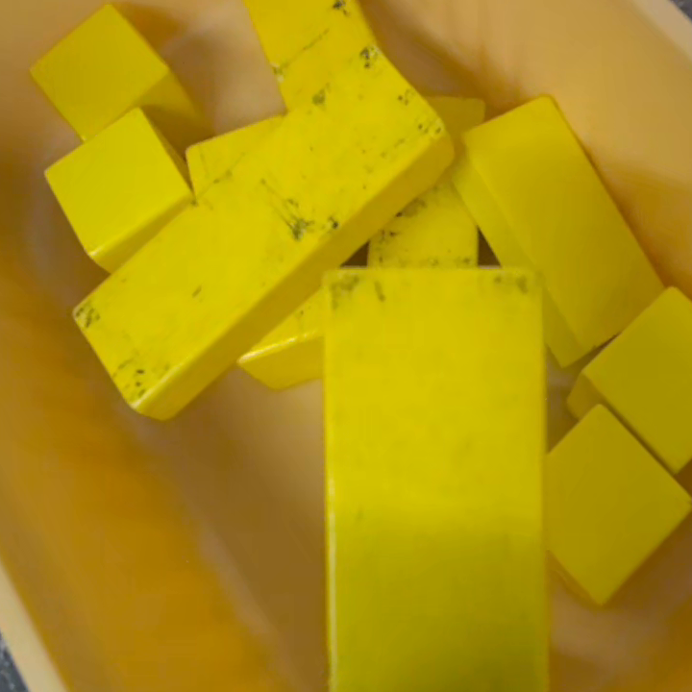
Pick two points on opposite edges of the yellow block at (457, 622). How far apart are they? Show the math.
Real size ≈ 2.8 cm
Endpoints: (329, 624), (547, 622)
Apparent size = √((547 - 329)² + (624 - 622)²) = 218 px
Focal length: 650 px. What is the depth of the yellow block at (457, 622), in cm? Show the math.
Distance = focal length × real size / apparent size = 650 × 2.8 / 218 = 8.3 cm
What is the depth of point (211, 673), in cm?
14.2
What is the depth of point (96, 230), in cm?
16.5
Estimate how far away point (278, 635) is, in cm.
16.7
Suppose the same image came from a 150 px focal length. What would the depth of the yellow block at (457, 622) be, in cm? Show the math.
Distance = focal length × real size / apparent size = 150 × 2.8 / 218 = 1.9 cm
